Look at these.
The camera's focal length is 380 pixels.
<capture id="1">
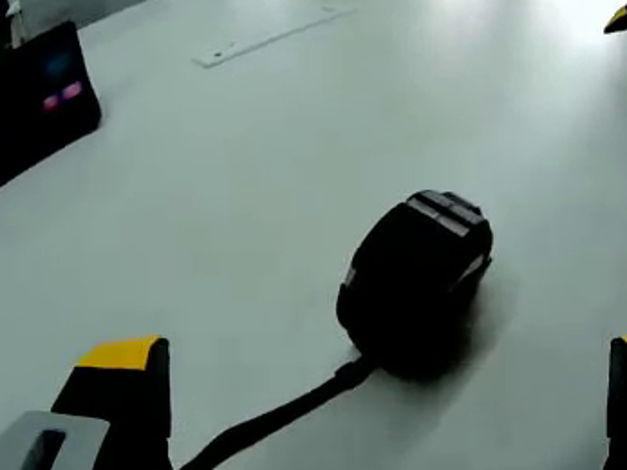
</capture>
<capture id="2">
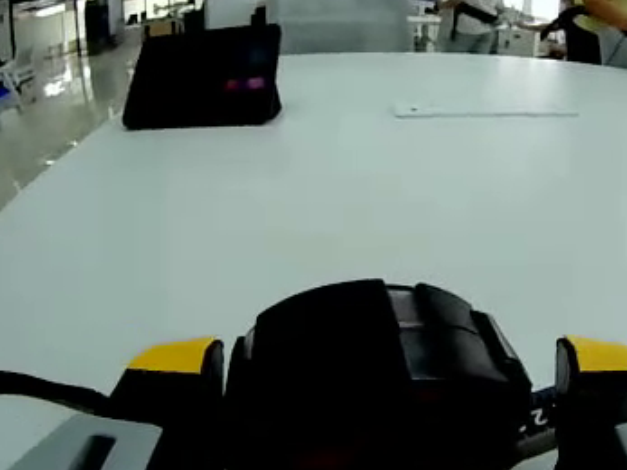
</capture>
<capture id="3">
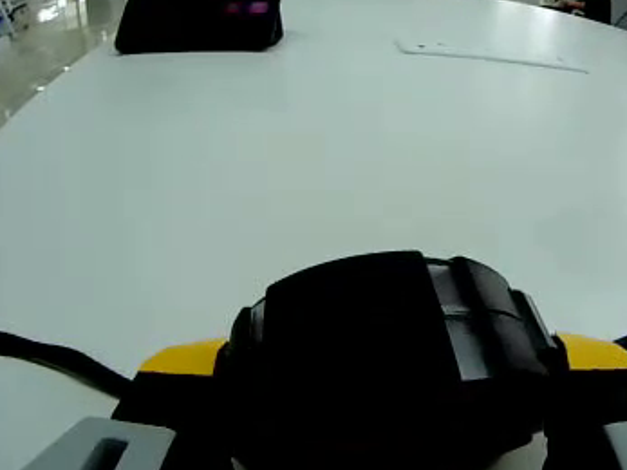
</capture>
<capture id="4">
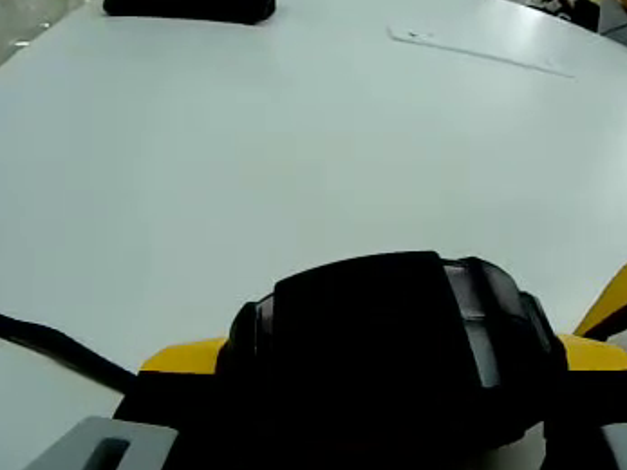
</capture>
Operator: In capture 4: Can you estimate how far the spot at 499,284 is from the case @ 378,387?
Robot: 37 mm or so.
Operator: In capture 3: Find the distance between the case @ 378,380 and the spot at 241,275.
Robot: ~130 mm
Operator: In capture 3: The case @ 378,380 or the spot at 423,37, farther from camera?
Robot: The spot at 423,37 is deeper.
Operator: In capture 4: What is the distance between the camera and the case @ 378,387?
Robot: About 70 mm from the camera.
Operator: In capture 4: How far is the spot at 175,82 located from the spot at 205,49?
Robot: About 75 mm.
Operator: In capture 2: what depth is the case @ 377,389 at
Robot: The case @ 377,389 sits about 72 mm away.
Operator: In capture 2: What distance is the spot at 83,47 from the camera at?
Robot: I'd say 4629 mm.
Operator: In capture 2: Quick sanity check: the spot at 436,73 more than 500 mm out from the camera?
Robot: Yes
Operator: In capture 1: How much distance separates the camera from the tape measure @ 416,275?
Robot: The depth is 150 mm.
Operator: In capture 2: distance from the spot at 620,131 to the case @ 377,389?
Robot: Looks like 584 mm.
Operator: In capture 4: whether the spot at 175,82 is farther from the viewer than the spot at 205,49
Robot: No
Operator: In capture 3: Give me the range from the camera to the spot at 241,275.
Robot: 189 mm.
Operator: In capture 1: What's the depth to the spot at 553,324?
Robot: I'd say 206 mm.
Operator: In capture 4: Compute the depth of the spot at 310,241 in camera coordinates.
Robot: 200 mm, roughly.
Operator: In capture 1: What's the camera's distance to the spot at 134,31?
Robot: I'd estimate 674 mm.
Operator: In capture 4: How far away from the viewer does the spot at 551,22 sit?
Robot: 814 mm or so.
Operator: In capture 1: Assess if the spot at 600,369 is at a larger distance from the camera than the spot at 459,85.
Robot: No
